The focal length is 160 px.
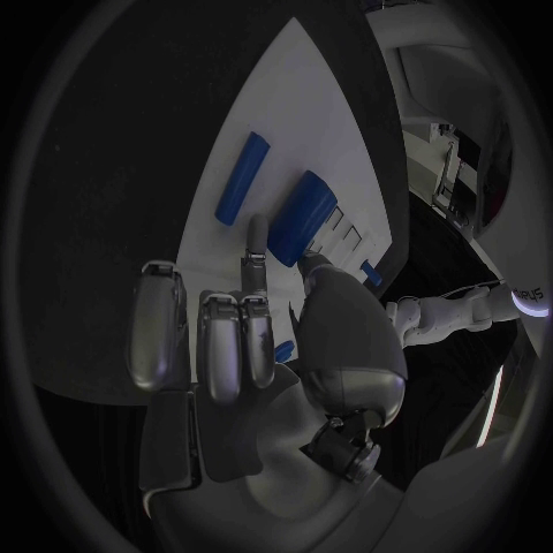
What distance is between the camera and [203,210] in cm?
10.1

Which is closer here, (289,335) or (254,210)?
(254,210)

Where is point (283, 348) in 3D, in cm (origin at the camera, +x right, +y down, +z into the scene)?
(2.4, 12.0, 30.8)

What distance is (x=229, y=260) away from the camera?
13.7 centimetres

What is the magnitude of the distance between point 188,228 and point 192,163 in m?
0.038

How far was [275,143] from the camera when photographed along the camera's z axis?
97 mm

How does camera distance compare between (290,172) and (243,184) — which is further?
(290,172)

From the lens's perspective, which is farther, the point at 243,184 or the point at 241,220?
the point at 241,220

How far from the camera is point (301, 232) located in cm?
11.6

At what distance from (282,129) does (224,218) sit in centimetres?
6.7

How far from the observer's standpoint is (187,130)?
7.1cm

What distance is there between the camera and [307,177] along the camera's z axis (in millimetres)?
110

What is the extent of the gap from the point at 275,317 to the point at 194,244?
14.1cm

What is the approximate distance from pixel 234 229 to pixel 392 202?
0.899 feet

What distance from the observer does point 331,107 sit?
0.313 feet

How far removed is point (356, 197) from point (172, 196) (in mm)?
193

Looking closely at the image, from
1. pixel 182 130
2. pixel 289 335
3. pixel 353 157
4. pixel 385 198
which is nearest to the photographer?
pixel 182 130

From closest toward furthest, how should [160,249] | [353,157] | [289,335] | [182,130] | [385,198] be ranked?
[182,130] → [160,249] → [353,157] → [385,198] → [289,335]

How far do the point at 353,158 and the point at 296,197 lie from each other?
0.086 meters

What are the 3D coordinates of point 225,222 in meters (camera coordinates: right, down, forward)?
(-0.032, -0.029, 0.100)

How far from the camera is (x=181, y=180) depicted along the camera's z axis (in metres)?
0.086

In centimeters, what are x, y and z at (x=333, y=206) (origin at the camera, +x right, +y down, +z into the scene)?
(4.9, -4.5, 11.4)

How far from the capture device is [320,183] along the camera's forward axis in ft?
0.347
